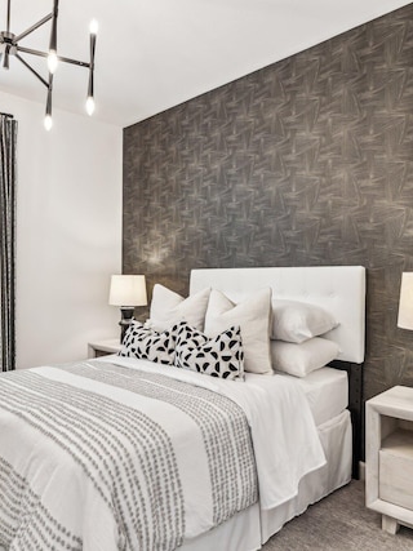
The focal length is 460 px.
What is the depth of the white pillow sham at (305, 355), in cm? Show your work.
Endpoints: (271, 359), (338, 354)
Actual size ≈ 37.3 cm
Apparent size = sqrt((338 - 271)^2 + (359 - 354)^2) = 67 px
Depth = focal length * actual size / apparent size = 460 * 37.3 / 67 = 256.1 cm
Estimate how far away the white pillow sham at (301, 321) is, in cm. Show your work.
Endpoints: (271, 317), (338, 325)
Actual size ≈ 38.3 cm
Apparent size = sqrt((338 - 271)^2 + (325 - 317)^2) = 67 px
Depth = focal length * actual size / apparent size = 460 * 38.3 / 67 = 263.0 cm
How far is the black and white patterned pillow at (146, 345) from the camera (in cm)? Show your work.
Endpoints: (121, 341), (174, 351)
Actual size ≈ 31.6 cm
Apparent size = sqrt((174 - 121)^2 + (351 - 341)^2) = 54 px
Depth = focal length * actual size / apparent size = 460 * 31.6 / 54 = 269.2 cm
